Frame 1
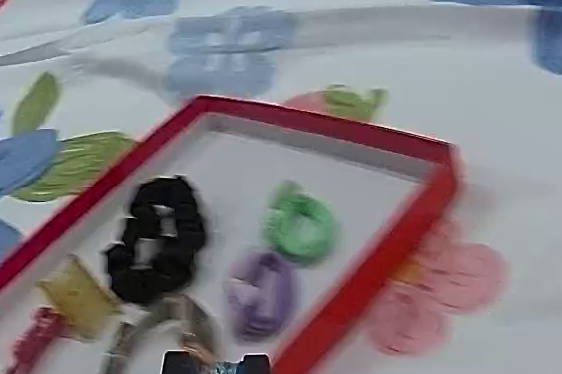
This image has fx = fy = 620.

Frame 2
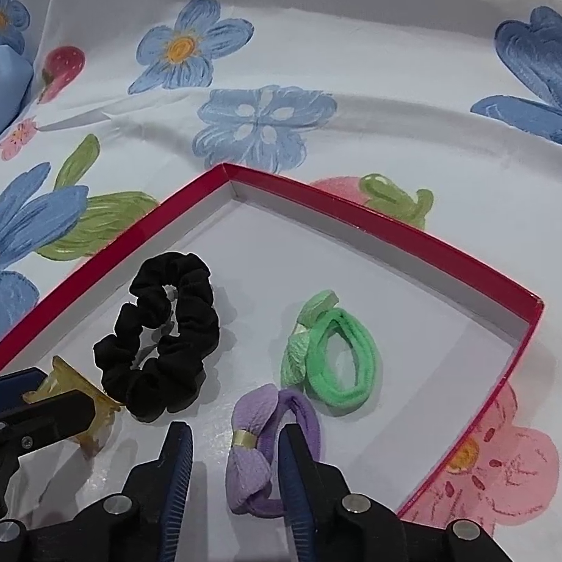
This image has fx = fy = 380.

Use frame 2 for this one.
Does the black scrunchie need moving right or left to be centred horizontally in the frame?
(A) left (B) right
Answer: B
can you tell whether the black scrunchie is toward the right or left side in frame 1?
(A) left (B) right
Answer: A
